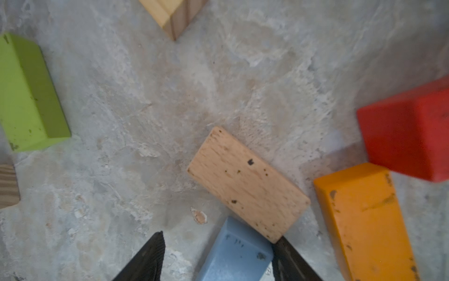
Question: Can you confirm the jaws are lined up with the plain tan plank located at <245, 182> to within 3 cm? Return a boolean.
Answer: False

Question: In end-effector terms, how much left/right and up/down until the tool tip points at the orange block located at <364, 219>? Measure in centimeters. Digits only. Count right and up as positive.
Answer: [+7.2, +2.7]

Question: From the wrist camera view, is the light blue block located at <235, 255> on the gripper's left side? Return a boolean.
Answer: False

